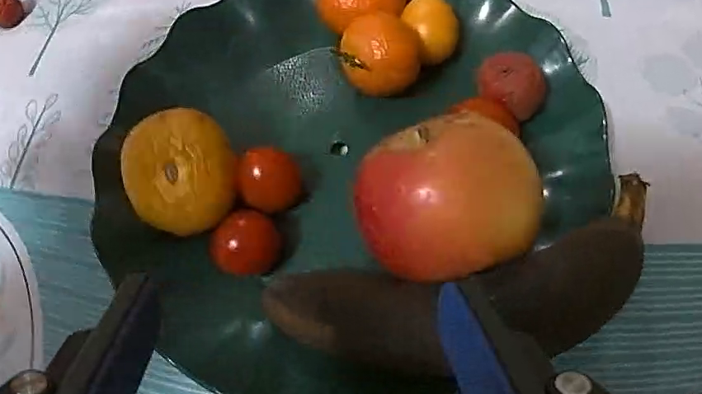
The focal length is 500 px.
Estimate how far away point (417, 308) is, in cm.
15.8
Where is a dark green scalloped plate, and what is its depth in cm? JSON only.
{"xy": [281, 95], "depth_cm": 26.2}
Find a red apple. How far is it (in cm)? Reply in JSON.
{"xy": [450, 198], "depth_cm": 15.5}
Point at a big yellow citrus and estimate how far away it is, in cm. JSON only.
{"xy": [178, 169], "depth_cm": 19.9}
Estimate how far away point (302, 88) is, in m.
0.262
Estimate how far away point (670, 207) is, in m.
0.194
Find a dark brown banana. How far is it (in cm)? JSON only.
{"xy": [570, 293], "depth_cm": 14.2}
